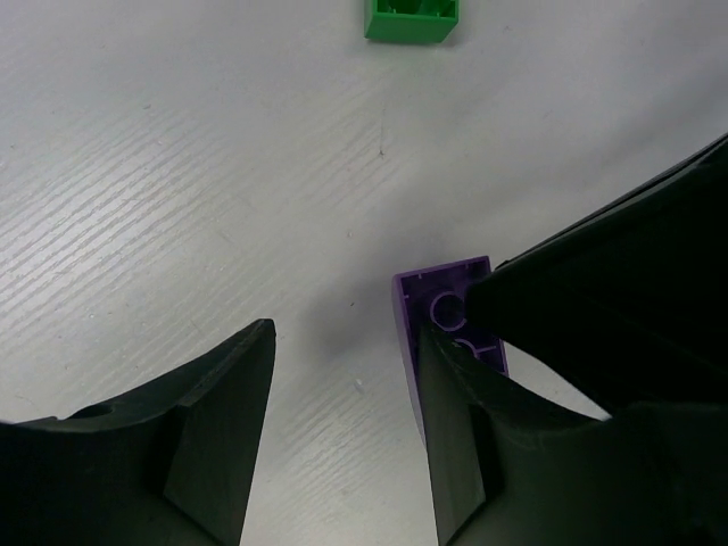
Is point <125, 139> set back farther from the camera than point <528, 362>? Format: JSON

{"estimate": false}

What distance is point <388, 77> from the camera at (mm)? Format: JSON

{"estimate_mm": 178}

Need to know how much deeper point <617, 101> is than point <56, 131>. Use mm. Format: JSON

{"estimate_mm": 35}

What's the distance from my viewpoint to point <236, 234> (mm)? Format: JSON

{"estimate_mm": 174}

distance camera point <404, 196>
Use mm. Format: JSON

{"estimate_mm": 184}

